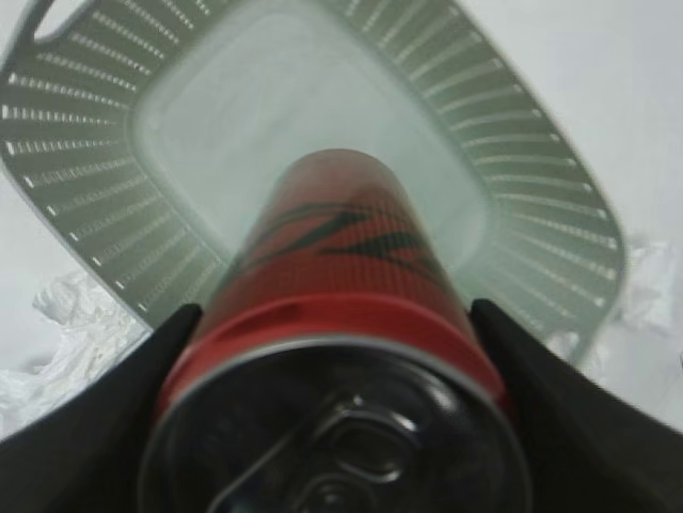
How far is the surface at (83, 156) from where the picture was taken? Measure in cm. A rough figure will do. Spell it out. twenty-three centimetres
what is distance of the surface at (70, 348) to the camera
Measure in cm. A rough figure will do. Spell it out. twenty-eight centimetres
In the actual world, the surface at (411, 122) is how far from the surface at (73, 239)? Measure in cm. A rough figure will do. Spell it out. sixteen centimetres
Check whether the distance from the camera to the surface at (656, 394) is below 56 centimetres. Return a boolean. true
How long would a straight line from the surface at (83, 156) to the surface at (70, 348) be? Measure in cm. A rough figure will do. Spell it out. eleven centimetres
